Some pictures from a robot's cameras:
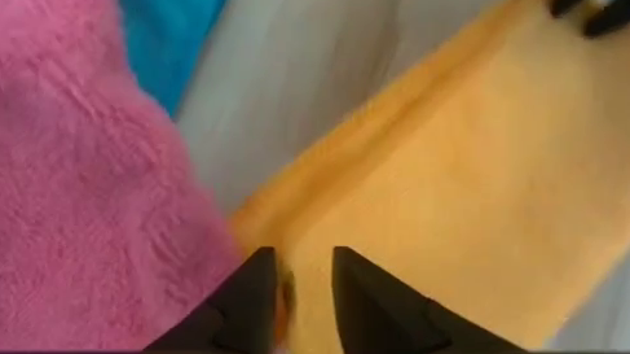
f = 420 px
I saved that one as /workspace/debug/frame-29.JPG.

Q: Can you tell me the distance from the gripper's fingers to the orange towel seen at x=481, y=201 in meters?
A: 0.077
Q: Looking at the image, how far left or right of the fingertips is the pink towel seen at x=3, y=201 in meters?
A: left: 0.076
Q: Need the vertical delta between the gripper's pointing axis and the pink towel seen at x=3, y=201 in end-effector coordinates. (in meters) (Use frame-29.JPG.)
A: up: 0.017
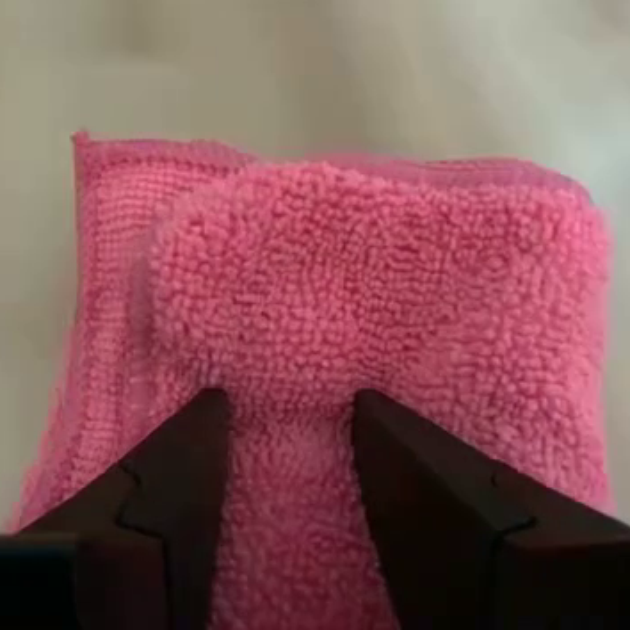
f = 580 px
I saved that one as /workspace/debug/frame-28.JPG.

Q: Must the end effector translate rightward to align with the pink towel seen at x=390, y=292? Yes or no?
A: Yes.
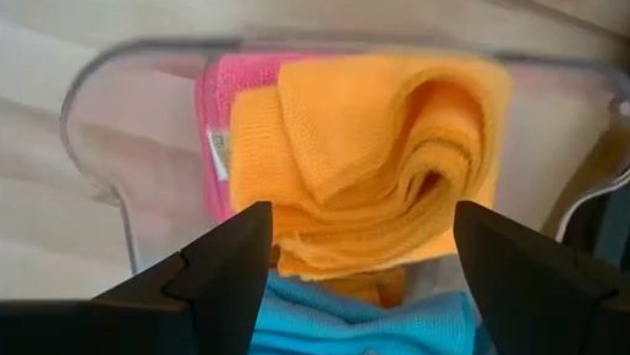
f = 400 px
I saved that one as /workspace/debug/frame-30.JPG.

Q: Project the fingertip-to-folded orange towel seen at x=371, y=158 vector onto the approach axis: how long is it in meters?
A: 0.071
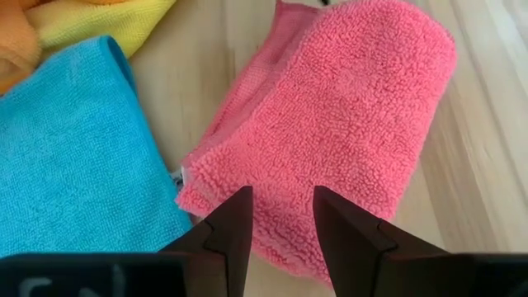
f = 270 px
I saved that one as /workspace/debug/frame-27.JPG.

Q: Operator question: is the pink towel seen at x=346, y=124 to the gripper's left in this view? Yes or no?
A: No.
